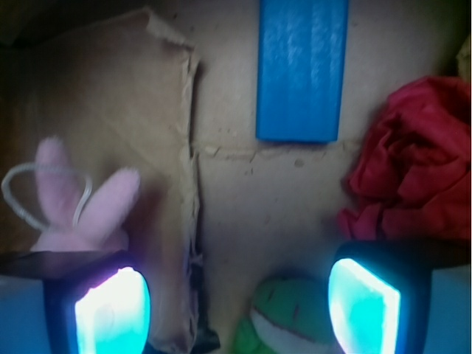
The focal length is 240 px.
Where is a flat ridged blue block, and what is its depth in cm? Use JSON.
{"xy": [302, 70], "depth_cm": 8.4}
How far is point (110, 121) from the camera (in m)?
0.12
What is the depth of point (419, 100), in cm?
7.2
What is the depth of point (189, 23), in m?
0.11
